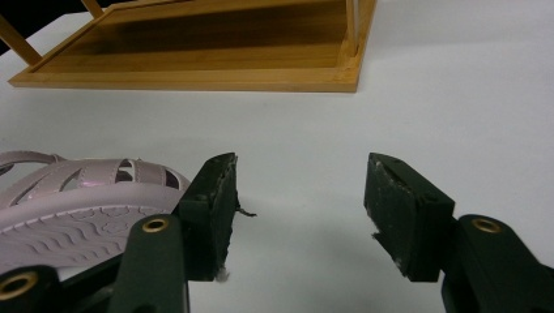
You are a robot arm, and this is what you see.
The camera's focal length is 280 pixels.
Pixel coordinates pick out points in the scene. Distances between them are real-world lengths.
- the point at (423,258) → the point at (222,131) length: 18.0 centimeters
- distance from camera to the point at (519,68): 19.6 centimeters
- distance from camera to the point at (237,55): 28.7 centimeters
